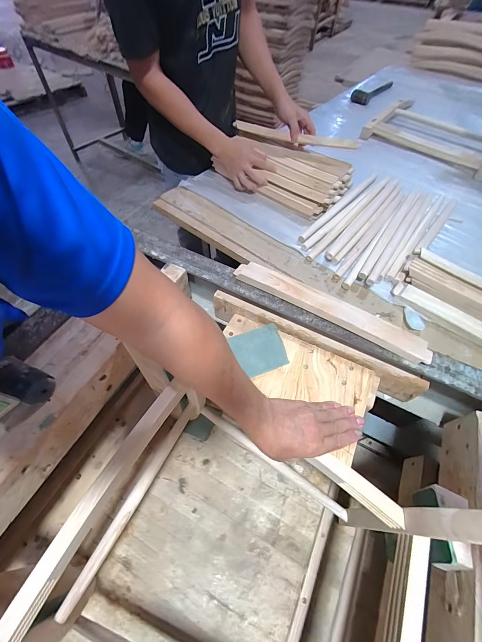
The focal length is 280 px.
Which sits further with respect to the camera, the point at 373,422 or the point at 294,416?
the point at 373,422

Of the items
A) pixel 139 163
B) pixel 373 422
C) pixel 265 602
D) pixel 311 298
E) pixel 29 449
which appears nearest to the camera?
pixel 29 449

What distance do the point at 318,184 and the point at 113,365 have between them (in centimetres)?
68.9

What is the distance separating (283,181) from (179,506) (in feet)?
3.038

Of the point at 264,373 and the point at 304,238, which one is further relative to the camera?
the point at 304,238

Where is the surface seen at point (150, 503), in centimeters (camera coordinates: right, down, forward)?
(-23.5, 47.7, 73.9)

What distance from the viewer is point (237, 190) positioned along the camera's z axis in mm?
874

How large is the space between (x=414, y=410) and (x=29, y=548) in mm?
897

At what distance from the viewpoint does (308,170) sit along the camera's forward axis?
0.842 metres

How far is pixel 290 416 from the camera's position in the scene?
42.8cm

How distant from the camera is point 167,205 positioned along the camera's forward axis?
831 mm

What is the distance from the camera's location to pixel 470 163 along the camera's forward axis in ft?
3.109

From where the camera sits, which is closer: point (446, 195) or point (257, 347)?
point (257, 347)

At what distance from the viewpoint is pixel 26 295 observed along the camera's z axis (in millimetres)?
216

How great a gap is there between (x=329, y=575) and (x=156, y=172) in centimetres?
243.2

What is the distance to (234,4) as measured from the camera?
2.178 ft

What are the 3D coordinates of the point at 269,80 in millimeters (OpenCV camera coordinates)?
(81, -691, 810)

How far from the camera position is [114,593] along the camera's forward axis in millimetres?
642

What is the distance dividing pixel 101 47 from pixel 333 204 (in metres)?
1.530

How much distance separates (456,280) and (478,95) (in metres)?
1.255

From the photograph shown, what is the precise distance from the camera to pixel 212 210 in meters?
0.823

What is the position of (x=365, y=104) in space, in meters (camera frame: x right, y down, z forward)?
(0.555, -0.967, 1.264)

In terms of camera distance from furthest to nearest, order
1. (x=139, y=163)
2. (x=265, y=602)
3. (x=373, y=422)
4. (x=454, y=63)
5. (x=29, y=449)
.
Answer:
(x=139, y=163), (x=454, y=63), (x=373, y=422), (x=265, y=602), (x=29, y=449)
